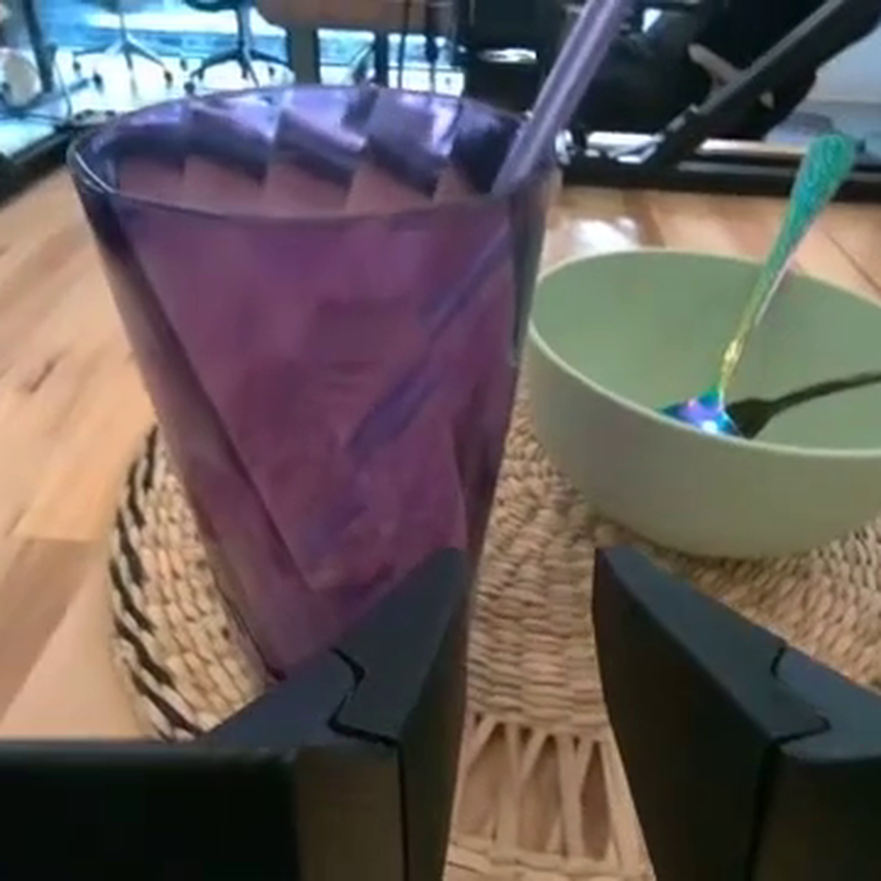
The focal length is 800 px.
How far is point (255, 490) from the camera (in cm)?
15.8
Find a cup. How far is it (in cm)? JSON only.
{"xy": [324, 368], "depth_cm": 13.8}
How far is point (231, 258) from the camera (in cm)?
12.4
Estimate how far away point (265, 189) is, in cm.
19.4
